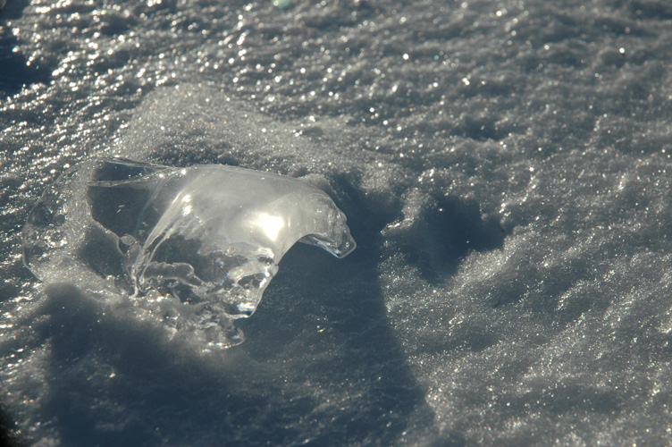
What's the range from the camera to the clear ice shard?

22.2 cm

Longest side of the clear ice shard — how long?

11.0 cm

